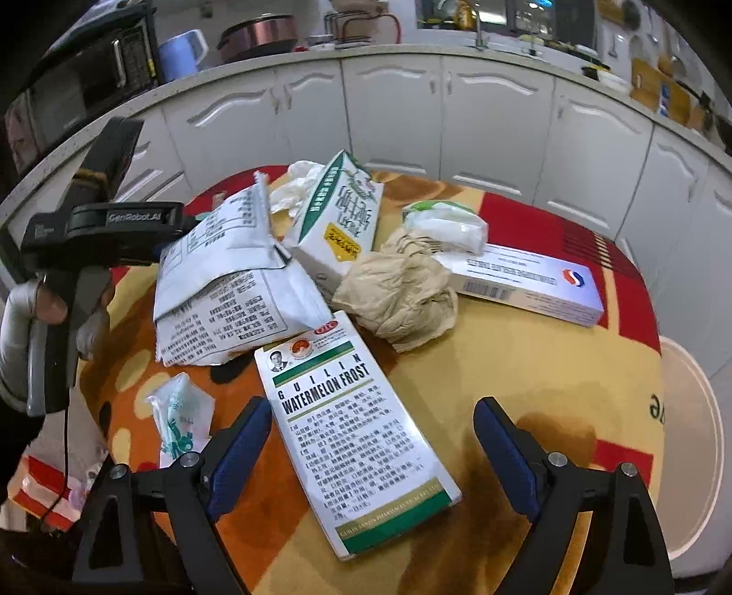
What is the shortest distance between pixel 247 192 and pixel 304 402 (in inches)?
3.90

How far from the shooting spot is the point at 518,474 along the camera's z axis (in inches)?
2.73

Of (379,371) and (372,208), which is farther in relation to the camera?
(372,208)

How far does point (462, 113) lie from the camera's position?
34.62 inches

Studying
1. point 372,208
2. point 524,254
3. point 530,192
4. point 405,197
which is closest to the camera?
point 524,254

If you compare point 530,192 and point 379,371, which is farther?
point 530,192

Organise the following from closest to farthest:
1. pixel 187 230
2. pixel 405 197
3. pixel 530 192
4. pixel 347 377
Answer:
1. pixel 347 377
2. pixel 187 230
3. pixel 405 197
4. pixel 530 192

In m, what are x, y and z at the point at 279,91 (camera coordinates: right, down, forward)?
(-0.305, -0.807, 0.687)

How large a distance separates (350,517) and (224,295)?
108 mm

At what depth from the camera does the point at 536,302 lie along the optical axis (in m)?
0.150

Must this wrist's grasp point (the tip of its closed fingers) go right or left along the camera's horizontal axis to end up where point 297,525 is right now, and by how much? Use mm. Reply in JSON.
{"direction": "left", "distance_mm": 33}

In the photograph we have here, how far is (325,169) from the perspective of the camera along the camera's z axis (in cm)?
18.1

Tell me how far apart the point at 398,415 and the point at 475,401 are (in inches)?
1.97

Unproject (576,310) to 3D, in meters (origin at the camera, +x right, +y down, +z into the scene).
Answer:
(0.131, -0.010, 0.142)

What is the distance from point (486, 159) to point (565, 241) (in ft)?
3.562

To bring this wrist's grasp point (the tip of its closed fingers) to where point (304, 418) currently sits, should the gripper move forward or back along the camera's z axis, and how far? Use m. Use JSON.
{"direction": "back", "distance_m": 0.022}

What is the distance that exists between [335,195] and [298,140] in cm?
98.5

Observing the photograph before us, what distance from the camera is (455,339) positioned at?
0.155 meters

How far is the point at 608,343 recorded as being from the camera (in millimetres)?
139

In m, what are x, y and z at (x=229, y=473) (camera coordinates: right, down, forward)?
(-0.043, 0.045, 0.071)

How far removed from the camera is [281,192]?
0.251m

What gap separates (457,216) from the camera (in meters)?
0.161

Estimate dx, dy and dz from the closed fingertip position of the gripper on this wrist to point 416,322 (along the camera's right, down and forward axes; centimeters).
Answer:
(2.2, -3.8, 0.8)

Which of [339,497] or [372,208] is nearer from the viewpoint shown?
[339,497]

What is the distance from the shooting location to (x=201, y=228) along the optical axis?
11.9 centimetres

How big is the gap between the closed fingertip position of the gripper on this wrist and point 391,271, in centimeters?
6.3

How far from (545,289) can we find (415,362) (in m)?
0.092
